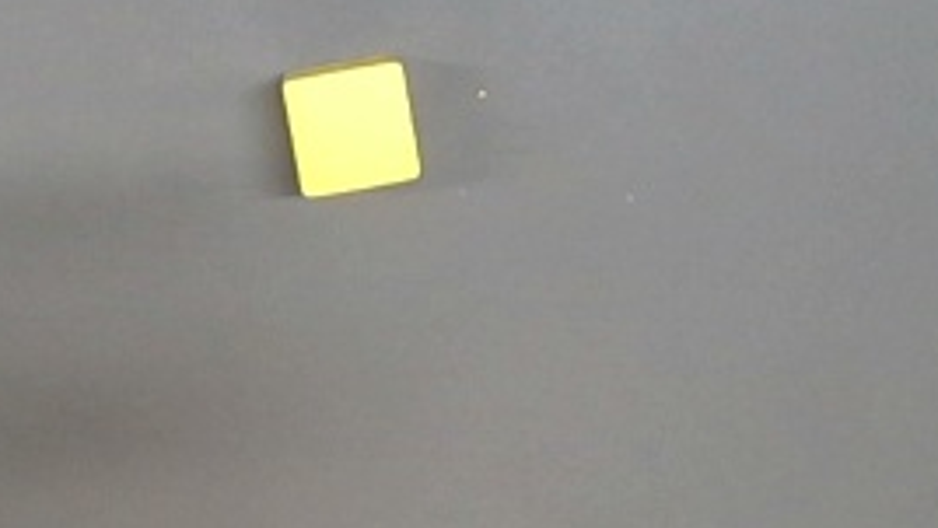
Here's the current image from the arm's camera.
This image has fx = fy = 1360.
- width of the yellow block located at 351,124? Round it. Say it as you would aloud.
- Five centimetres
